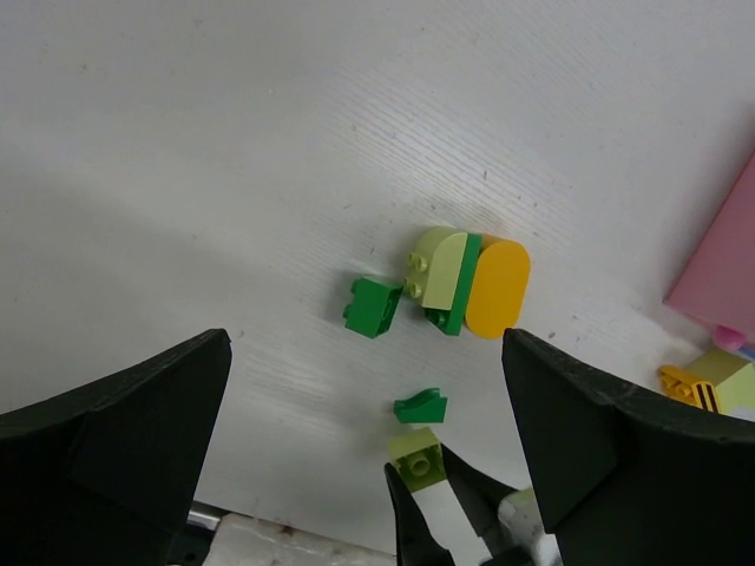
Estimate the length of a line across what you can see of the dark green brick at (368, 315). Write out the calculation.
Real size ~ 3.3 cm
Opposite edges: (363, 335), (379, 281)
Apparent size = sqrt((379 - 363)**2 + (335 - 281)**2) = 56 px
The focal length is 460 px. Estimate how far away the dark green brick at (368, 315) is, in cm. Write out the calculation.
Distance from the camera = focal length * real size / apparent size = 460 * 3.3 / 56 = 27.1 cm
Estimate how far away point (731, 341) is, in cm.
33.8
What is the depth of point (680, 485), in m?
0.062
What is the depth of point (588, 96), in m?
0.303
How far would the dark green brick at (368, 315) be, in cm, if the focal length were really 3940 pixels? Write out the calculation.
Distance from the camera = focal length * real size / apparent size = 3940 * 3.3 / 56 = 232.2 cm
